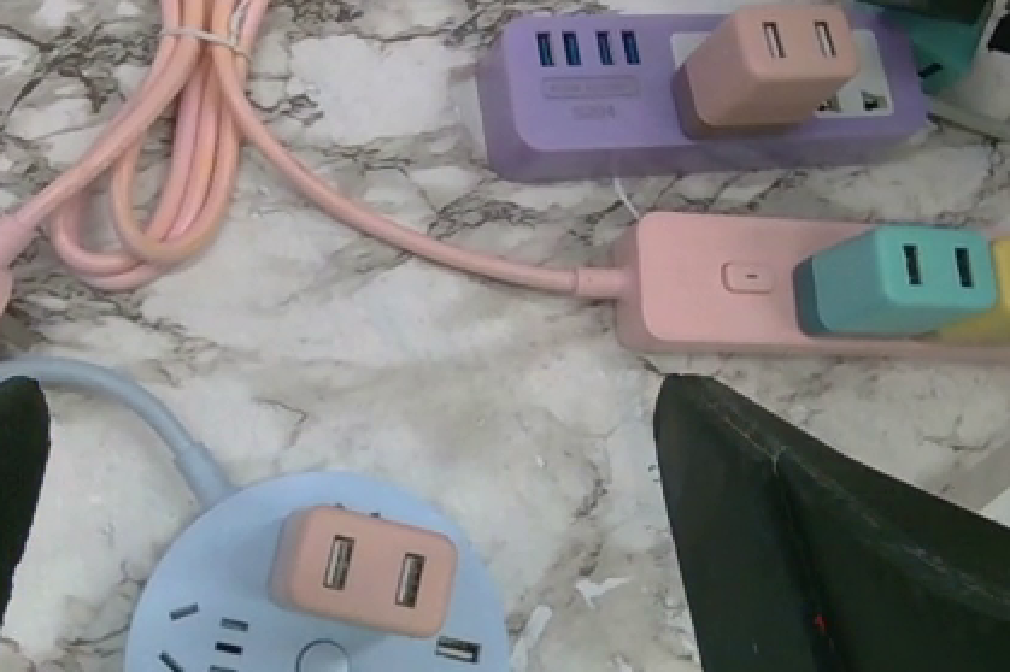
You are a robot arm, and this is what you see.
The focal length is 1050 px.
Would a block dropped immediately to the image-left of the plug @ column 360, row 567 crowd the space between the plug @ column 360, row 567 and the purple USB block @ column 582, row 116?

no

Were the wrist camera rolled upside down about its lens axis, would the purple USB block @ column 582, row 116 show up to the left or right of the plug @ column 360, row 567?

left

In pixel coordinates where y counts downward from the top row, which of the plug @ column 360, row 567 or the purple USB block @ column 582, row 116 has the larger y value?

the plug

